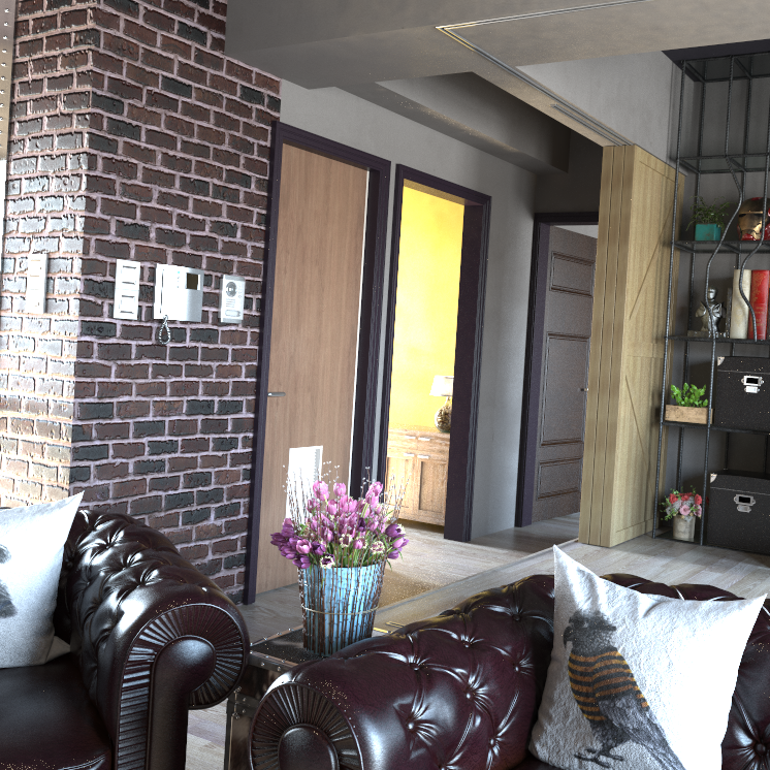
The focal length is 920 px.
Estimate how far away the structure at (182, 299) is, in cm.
430.5
